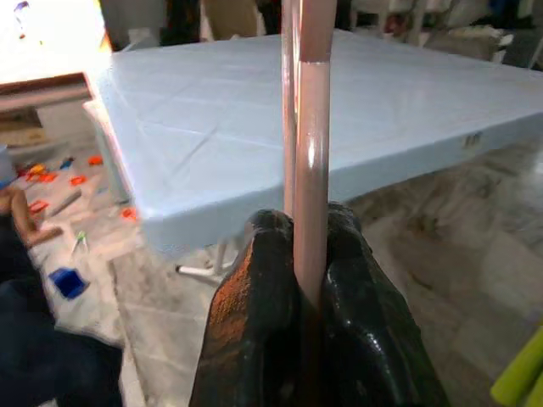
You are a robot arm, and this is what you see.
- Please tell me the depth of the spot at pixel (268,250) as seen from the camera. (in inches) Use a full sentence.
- The spot at pixel (268,250) appears at a camera distance of 3 in.
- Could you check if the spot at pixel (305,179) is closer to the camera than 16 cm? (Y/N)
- Y
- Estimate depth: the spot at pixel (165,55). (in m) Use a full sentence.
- In camera coordinates, the spot at pixel (165,55) has a depth of 0.85 m.
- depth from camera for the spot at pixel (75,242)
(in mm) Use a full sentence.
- The z-distance from the camera to the spot at pixel (75,242) is 1272 mm.
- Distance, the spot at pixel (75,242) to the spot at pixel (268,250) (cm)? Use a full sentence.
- A string stretched from the spot at pixel (75,242) to the spot at pixel (268,250) would measure 142 cm.
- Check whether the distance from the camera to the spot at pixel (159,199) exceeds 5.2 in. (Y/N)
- Y
